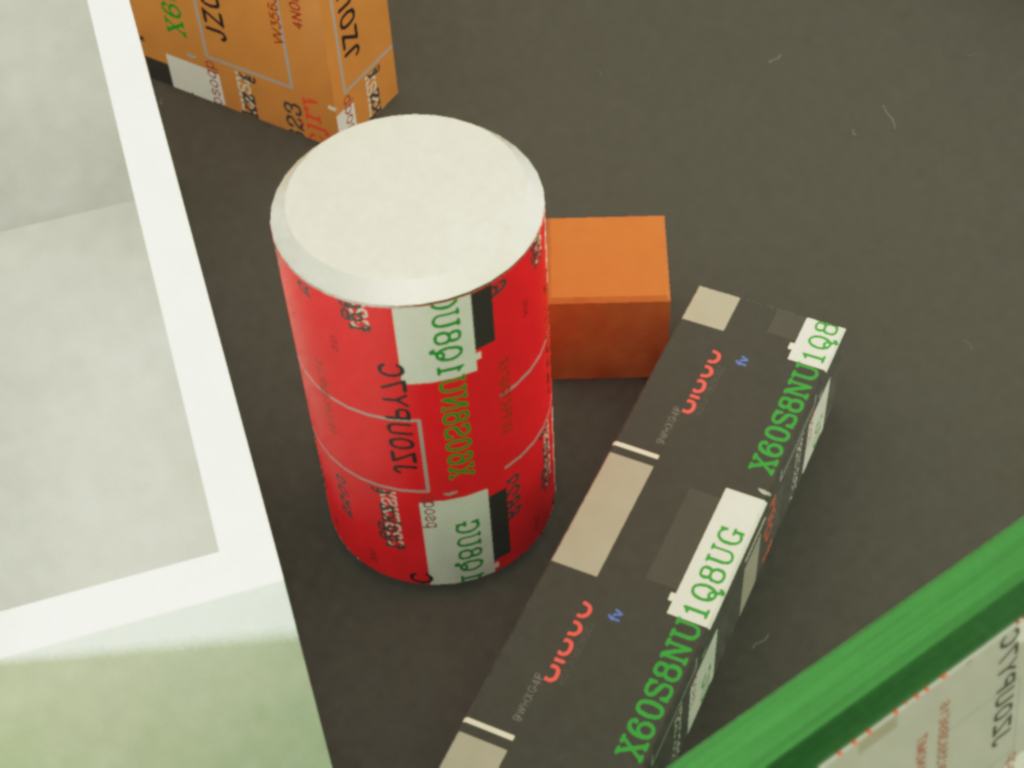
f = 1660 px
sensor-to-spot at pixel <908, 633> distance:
9 inches.
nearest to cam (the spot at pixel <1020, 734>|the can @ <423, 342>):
The spot at pixel <1020, 734>.
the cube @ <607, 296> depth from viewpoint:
19 inches.
